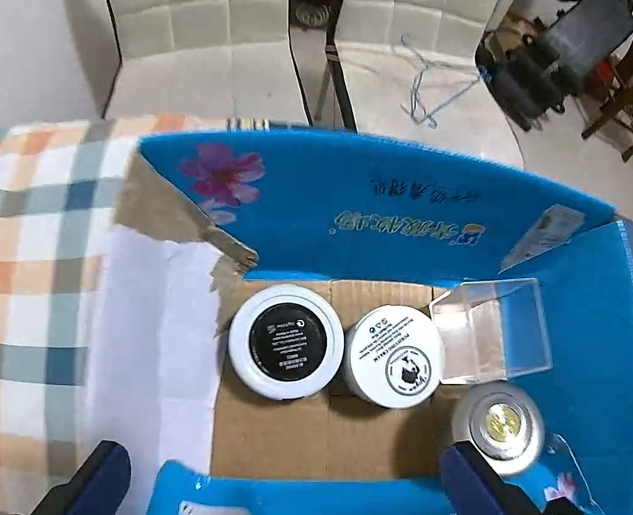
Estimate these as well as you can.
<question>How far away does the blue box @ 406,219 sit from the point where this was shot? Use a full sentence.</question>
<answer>In this image, the depth of the blue box @ 406,219 is roughly 0.237 m.</answer>
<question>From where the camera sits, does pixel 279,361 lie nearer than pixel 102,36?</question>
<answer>yep</answer>
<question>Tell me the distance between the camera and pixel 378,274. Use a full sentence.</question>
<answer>The scene depth at pixel 378,274 is 0.278 m.</answer>
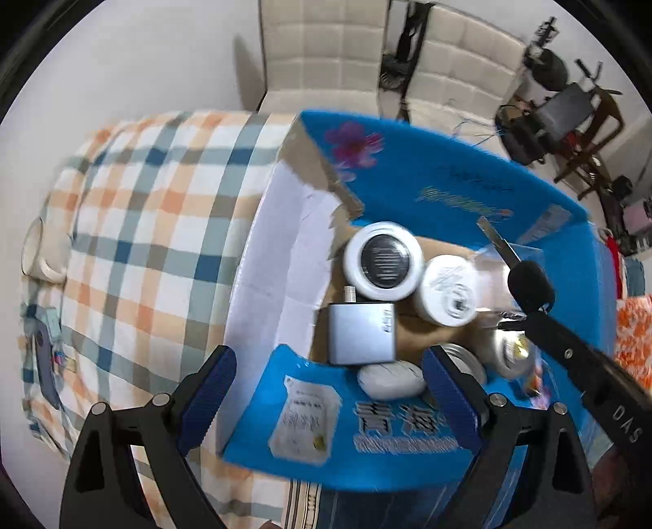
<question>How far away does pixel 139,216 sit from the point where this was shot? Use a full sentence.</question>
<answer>In this image, the depth of pixel 139,216 is roughly 0.248 m.</answer>
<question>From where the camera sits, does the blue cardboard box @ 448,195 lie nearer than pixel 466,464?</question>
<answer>nope</answer>
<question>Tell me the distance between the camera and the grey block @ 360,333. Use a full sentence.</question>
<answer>The scene depth at the grey block @ 360,333 is 0.199 m.</answer>
